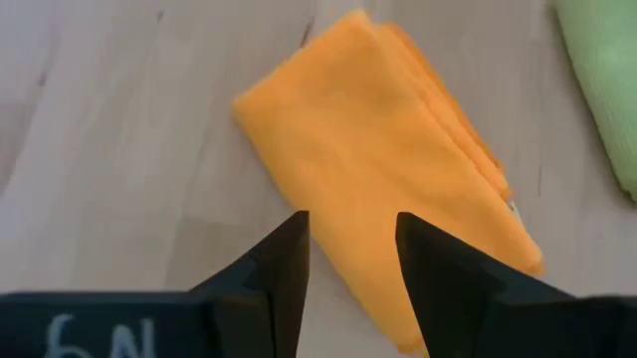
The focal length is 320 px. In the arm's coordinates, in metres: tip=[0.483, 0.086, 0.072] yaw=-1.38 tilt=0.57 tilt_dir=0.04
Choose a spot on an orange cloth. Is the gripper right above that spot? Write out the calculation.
Orange cloth: pixel (372, 149)
Where the gripper would land: (328, 239)
Offset right in the image: about 0.022 m
Offset up in the image: about 0.046 m
Image right, in the arm's axes = (cos(yaw), sin(yaw)) = (cos(-1.38), sin(-1.38)) = (0.190, -0.982)
Image up, in the arm's axes = (-sin(yaw), cos(yaw)) = (0.982, 0.190)
Move = offset right * image right + offset up * image up = 0.022 * (0.190, -0.982) + 0.046 * (0.982, 0.190) = (0.049, -0.013) m
New position = tip + move = (0.483, 0.086) + (0.049, -0.013) = (0.532, 0.073) m
Length of the move = sqrt(0.049^2 + (-0.013)^2) = 0.051 m
Lined up (within 0.02 m)? 0.051 >= 0.02, so no
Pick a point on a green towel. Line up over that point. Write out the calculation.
Green towel: pixel (598, 21)
Where the gripper would land: (328, 239)
Offset right in the image: about 0.177 m
Offset up in the image: about 0.140 m
Image right, in the arm's axes = (cos(yaw), sin(yaw)) = (cos(-1.38), sin(-1.38)) = (0.190, -0.982)
Image up, in the arm's axes = (-sin(yaw), cos(yaw)) = (0.982, 0.190)
Move = offset right * image right + offset up * image up = 0.177 * (0.190, -0.982) + 0.140 * (0.982, 0.190) = (0.171, -0.147) m
New position = tip + move = (0.483, 0.086) + (0.171, -0.147) = (0.654, -0.061) m
Length of the move = sqrt(0.171^2 + (-0.147)^2) = 0.225 m
Lined up before moving (within 0.02 m)? 0.225 >= 0.02, so no
